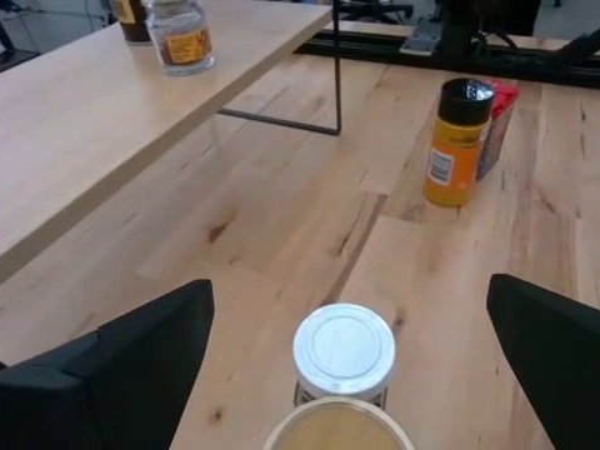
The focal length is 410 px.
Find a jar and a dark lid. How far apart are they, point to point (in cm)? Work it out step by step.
Jar: pixel (180, 23), depth ≈ 27.5 cm
Dark lid: pixel (466, 94), depth ≈ 33.1 cm
Offset in the image plane ≈ 21.9 cm
Depth offset = 33.1 - 27.5 = 5.6 cm
Total distance = √(offset in the image plane² + depth offset²) = √(21.9² + 5.6²) = 22.6 cm
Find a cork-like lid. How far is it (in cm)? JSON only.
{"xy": [339, 423], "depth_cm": 15.1}
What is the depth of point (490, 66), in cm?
59.1
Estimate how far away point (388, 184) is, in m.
0.427
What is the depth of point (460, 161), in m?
0.359
